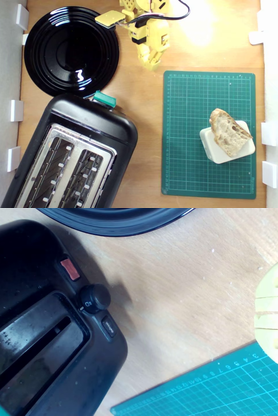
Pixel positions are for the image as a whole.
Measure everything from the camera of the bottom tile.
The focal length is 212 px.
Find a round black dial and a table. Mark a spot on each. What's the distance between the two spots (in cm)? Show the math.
Round black dial: pixel (93, 297), depth ≈ 25.6 cm
Table: pixel (183, 294), depth ≈ 28.4 cm
Offset in the image plane ≈ 11.4 cm
Depth offset = 28.4 − 25.6 = 2.8 cm
Distance = √(offset in the image plane² + depth offset²) = √(11.4² + 2.8²) = 11.7 cm
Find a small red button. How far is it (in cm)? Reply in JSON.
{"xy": [70, 269], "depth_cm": 25.9}
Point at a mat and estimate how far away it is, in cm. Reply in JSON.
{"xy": [218, 393], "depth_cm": 35.8}
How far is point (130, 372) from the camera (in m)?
0.425
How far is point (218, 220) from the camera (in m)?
0.223
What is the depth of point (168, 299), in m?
0.298
